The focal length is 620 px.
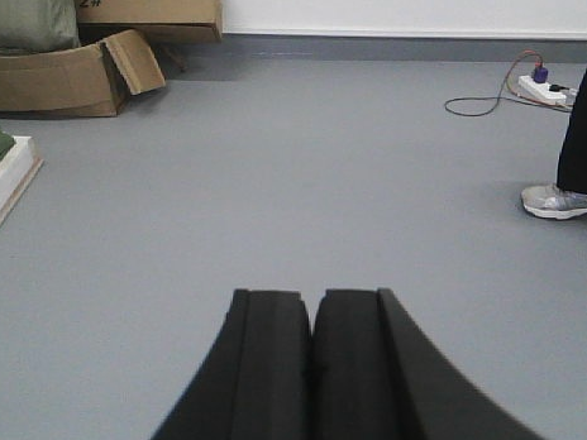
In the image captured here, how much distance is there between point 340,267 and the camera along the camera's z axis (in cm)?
152.8

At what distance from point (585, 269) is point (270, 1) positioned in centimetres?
160.2

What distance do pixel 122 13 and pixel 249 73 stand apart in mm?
540

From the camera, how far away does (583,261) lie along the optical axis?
1.547 metres

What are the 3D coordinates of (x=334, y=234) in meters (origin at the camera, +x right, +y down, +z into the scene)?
(0.107, 0.037, 1.628)

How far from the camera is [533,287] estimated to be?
147.1 centimetres

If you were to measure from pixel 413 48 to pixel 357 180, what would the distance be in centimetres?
98.7

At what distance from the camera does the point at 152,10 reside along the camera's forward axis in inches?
86.59

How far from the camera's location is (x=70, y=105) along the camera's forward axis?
6.929 ft

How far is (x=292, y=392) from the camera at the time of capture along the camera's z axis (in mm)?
103

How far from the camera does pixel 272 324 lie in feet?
0.386

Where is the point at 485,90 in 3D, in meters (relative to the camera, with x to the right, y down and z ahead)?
(0.736, -0.498, 2.362)

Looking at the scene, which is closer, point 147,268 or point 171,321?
point 171,321

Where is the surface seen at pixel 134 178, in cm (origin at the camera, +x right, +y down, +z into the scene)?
(-46.3, -12.1, 184.6)

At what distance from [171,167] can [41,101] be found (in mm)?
560

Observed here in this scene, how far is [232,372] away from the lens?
0.351ft

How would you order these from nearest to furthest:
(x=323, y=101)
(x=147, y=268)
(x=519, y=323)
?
(x=519, y=323)
(x=147, y=268)
(x=323, y=101)

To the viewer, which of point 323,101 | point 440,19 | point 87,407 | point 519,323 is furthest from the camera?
point 440,19

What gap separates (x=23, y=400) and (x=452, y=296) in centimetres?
90.7

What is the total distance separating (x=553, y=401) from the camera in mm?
1215

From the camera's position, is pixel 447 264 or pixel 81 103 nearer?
pixel 447 264

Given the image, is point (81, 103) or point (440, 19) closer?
point (81, 103)

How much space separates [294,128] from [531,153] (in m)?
0.776
